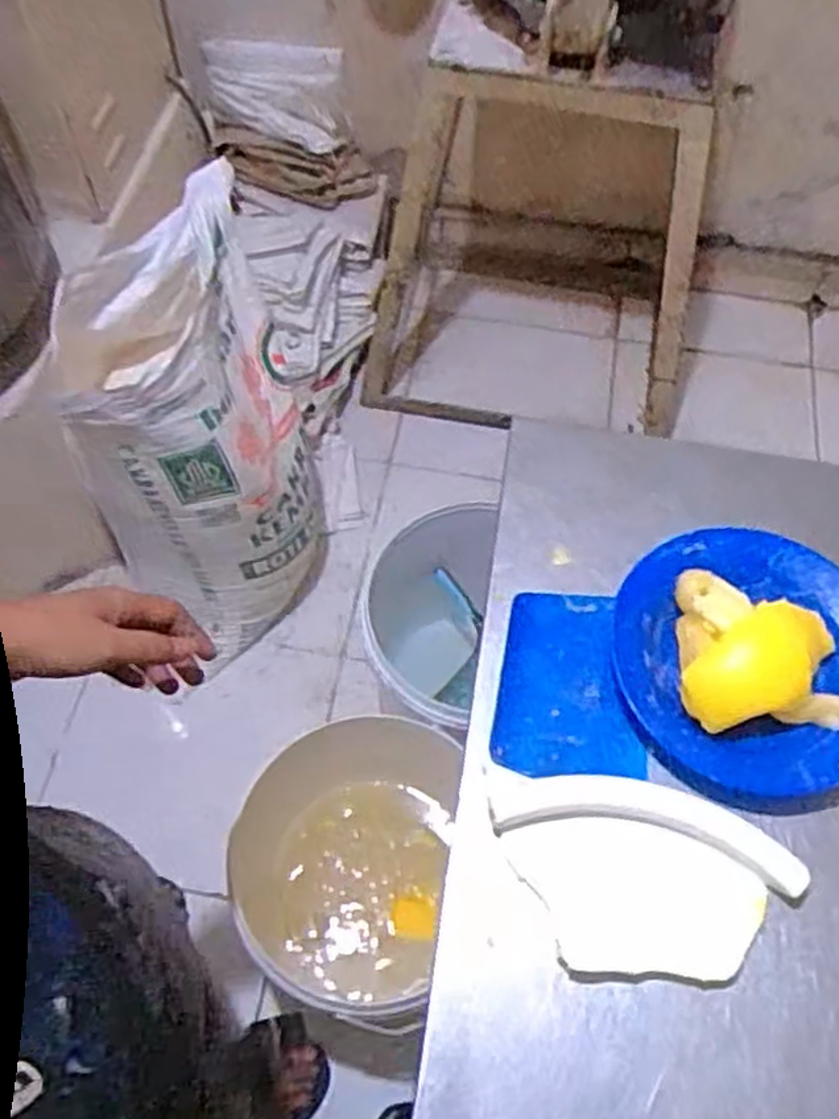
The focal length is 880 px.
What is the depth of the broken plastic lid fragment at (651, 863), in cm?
46.2
